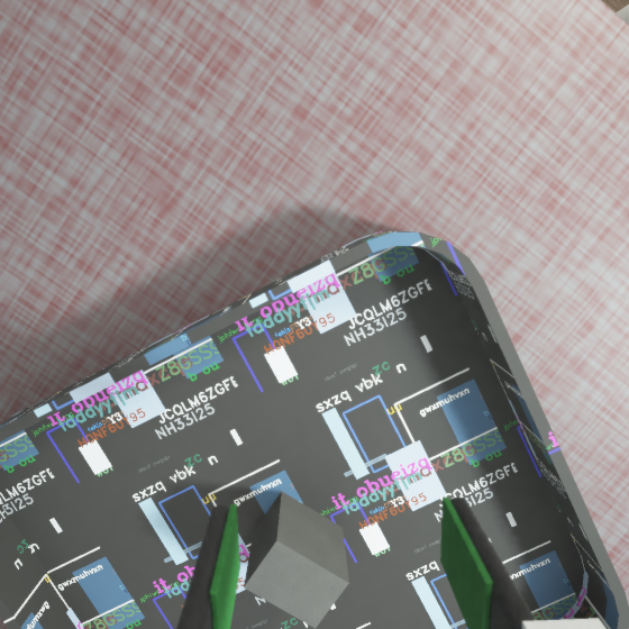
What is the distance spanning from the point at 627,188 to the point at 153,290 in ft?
0.788

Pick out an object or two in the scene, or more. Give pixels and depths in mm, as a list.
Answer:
- tray (312, 425): 272 mm
- block (298, 561): 237 mm

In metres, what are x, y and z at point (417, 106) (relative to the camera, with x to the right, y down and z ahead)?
(0.049, -0.099, 0.248)

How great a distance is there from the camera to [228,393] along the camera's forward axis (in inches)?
10.59

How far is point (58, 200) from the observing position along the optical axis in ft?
0.833

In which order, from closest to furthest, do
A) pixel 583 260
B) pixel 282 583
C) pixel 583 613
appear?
1. pixel 282 583
2. pixel 583 260
3. pixel 583 613

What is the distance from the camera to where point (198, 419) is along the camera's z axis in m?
0.271

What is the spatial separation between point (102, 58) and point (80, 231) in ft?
0.267

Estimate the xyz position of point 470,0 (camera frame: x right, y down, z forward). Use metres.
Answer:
(0.072, -0.145, 0.241)

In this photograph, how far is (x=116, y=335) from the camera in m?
0.266

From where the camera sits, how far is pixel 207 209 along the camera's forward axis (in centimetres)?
25.6

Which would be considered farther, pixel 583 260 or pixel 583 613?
pixel 583 613

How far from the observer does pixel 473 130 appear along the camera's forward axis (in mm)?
251

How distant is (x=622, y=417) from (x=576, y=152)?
0.461ft

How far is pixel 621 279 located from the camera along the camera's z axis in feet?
0.867

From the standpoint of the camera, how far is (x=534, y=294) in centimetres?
26.5

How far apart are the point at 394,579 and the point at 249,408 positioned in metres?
0.126

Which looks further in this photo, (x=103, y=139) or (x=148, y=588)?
(x=148, y=588)
